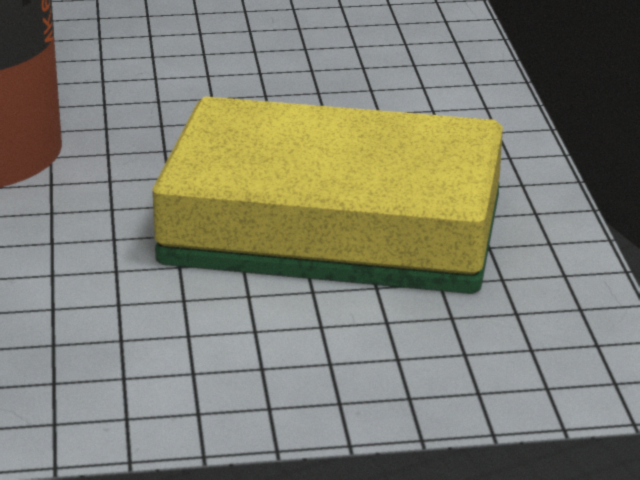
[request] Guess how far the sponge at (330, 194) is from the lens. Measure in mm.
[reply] Around 532 mm
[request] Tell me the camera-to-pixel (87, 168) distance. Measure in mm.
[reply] Around 601 mm
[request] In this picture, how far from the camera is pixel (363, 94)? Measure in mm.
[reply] Around 649 mm
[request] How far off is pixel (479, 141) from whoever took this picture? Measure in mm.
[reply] Around 561 mm
